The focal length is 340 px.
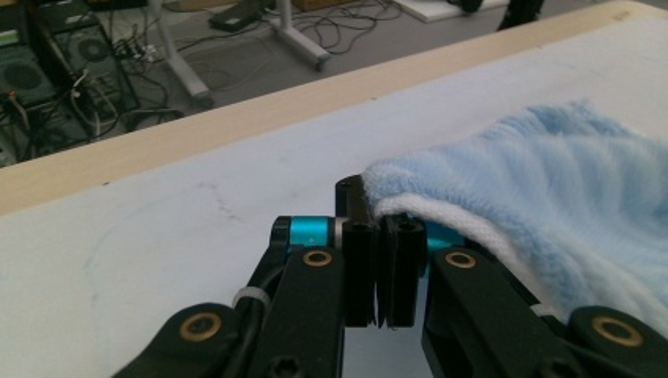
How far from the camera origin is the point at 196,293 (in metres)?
0.16

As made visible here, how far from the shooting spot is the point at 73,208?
7.84 inches

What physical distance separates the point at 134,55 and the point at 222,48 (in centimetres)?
41.2

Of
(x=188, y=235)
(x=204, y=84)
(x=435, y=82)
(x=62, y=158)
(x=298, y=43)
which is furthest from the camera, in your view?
(x=298, y=43)

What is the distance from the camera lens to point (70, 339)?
0.488 feet

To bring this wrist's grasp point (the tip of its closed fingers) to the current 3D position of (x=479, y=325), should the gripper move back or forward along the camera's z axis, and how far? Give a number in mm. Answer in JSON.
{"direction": "back", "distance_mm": 58}

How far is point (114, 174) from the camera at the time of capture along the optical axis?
0.742 feet

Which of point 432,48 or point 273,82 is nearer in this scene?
point 273,82

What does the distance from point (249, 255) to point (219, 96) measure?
1394 mm

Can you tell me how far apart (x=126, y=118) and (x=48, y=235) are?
133.6cm

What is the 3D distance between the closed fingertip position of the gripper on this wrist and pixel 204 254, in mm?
105

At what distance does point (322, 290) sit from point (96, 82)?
1.49 meters

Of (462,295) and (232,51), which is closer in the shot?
(462,295)

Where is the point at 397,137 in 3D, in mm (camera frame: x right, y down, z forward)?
(45, -37, 245)

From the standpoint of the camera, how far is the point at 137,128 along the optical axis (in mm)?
1289

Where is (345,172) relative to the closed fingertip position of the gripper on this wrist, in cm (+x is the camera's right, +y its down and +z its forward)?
(-0.2, -1.8, 10.7)

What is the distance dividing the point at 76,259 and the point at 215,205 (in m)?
0.07

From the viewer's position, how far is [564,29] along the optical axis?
1.290ft

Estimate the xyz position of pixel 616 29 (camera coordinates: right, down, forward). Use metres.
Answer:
(0.316, -0.179, 0.379)

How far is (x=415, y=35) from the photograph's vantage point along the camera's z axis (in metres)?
1.86

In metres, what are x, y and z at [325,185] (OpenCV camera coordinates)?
(-0.006, -0.003, 0.213)

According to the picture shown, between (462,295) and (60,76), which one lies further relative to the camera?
(60,76)

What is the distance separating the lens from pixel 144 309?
15.8cm

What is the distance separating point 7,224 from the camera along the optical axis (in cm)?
19.2

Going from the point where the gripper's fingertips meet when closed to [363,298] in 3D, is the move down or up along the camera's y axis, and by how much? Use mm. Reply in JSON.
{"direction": "down", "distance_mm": 20}

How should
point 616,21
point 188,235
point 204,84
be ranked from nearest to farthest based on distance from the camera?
point 188,235
point 616,21
point 204,84

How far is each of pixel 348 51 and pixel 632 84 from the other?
1561 millimetres
